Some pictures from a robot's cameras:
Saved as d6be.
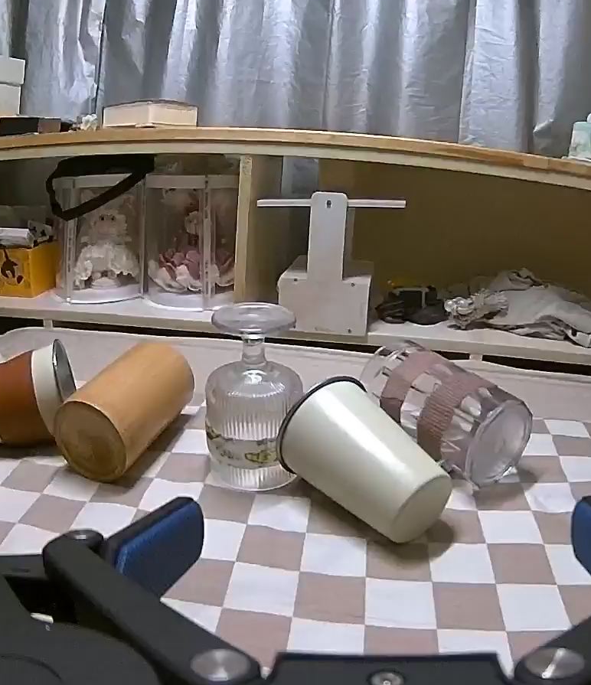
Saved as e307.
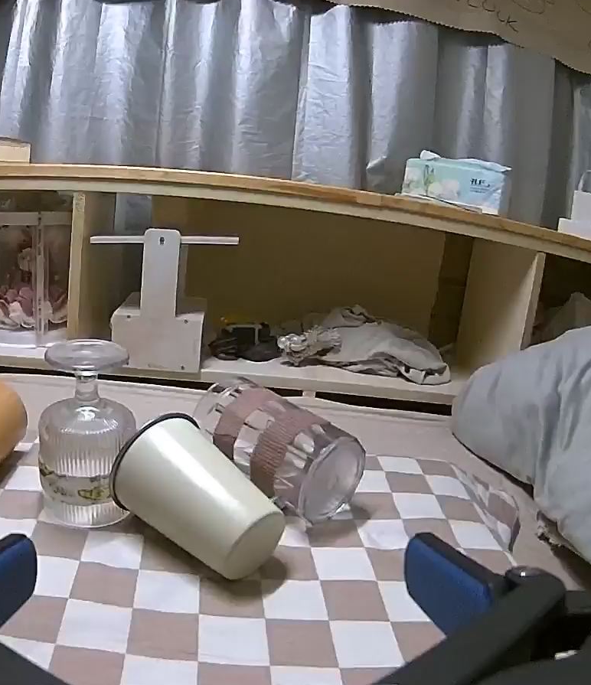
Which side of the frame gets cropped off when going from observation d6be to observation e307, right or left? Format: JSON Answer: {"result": "left"}
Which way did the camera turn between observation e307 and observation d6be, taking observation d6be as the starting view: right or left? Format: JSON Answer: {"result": "right"}
